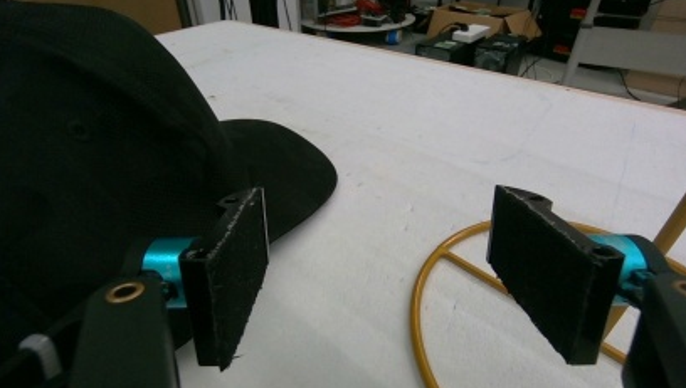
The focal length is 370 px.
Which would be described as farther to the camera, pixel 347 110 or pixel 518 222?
pixel 347 110

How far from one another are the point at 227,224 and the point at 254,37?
0.587 metres

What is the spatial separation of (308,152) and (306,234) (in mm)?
87

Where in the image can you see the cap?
(94, 152)

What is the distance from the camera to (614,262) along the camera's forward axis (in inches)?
2.60

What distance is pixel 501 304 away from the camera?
17.6cm

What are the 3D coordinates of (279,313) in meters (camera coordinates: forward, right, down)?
(0.174, -0.030, 0.057)

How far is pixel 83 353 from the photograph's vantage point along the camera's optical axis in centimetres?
4.8

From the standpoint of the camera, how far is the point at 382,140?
309mm

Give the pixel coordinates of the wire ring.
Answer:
(431, 288)

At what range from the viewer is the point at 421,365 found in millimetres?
150

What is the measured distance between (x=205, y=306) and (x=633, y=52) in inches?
79.21

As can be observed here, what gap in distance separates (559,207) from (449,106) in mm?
162

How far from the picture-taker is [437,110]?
0.357m

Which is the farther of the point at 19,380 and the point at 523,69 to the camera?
the point at 523,69

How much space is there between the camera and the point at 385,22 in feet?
9.959

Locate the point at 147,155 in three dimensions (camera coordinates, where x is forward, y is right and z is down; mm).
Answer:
(155, -84, -17)

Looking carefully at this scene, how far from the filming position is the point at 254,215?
0.095 m

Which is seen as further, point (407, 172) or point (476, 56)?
point (476, 56)
